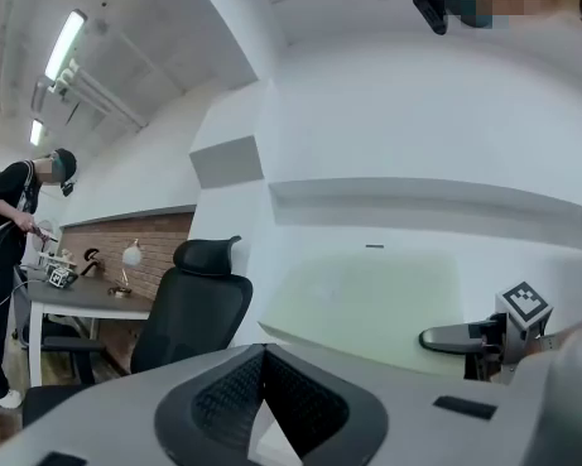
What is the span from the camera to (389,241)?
0.790 meters

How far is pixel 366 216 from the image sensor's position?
33.67 inches

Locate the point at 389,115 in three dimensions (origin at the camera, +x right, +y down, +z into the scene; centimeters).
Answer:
(48.9, -57.1, 82.7)

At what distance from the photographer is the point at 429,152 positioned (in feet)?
2.328

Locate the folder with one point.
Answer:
(362,303)

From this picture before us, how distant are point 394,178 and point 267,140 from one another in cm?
59.4

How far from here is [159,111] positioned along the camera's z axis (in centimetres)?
194.5

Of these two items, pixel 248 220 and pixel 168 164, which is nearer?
pixel 248 220

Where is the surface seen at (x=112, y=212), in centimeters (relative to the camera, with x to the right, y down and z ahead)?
(-181.8, -25.0, 146.7)

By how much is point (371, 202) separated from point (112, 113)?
10.451ft

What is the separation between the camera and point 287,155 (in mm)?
914

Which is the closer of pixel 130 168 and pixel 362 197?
pixel 362 197

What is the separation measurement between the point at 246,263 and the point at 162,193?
1.018 meters

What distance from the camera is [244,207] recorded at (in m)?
0.855

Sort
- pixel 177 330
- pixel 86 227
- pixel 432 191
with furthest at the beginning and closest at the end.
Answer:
pixel 86 227, pixel 432 191, pixel 177 330

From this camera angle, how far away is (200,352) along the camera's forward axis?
474mm

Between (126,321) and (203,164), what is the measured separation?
4.524ft

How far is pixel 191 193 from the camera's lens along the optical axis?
1.114 m
